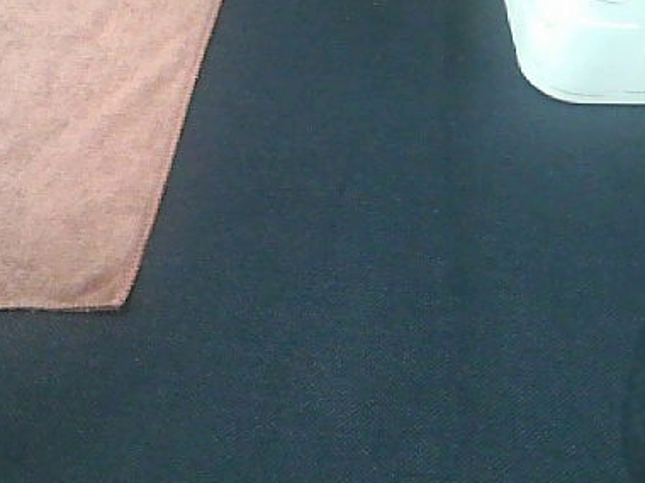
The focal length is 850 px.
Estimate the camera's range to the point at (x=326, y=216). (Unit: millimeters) 420
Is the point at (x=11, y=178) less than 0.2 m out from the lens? nope
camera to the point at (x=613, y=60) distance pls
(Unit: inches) 17.2
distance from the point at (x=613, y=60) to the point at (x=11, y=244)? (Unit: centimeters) 31.5
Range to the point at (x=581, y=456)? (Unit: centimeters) 36.0
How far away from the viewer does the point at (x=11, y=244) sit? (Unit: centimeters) 40.4
